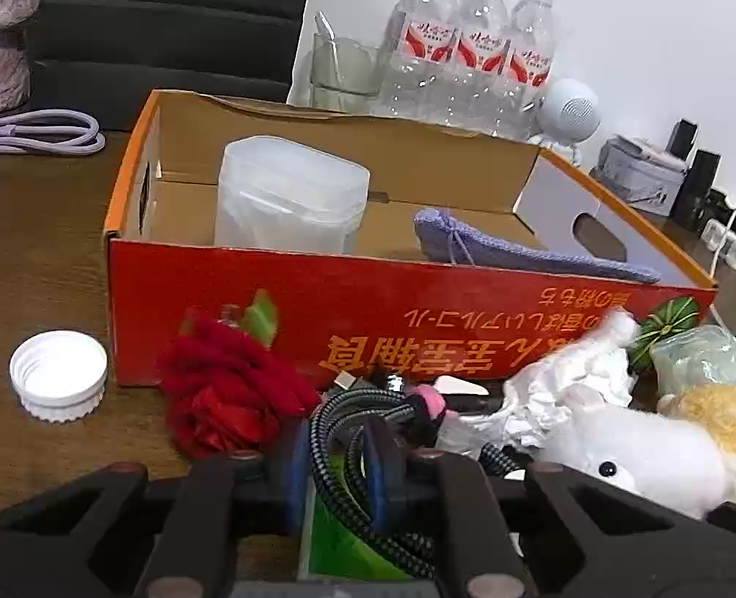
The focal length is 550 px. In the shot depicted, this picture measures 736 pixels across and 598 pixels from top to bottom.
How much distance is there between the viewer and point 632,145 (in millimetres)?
659

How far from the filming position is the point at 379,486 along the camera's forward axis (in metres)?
0.097

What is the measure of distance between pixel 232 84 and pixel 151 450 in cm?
39.1

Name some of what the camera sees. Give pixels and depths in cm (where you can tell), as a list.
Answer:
- purple pouch [494, 246]: 29.3 cm
- yellow-and-white plush sheep [656, 450]: 18.6 cm
- white cap [60, 365]: 19.4 cm
- clear plastic tub [291, 192]
- coiled black braided cable [347, 434]
- orange cardboard box [209, 280]: 19.5 cm

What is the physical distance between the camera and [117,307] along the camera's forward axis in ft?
0.630

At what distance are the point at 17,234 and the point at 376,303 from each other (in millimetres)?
234

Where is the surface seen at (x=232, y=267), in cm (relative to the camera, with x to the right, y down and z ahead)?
(-4.9, -1.1, 19.4)

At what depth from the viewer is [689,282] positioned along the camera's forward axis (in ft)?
1.014

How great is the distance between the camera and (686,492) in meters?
0.173

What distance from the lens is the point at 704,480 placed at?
0.172 metres

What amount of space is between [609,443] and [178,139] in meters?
0.343

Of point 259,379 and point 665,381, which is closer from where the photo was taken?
point 259,379

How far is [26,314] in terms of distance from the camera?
234 millimetres

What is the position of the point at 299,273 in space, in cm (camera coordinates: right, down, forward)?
(-2.6, -1.0, 20.3)

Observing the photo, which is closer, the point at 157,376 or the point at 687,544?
the point at 687,544

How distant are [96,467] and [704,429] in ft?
0.793

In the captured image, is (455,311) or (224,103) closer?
(455,311)

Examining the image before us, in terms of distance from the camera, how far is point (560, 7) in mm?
592
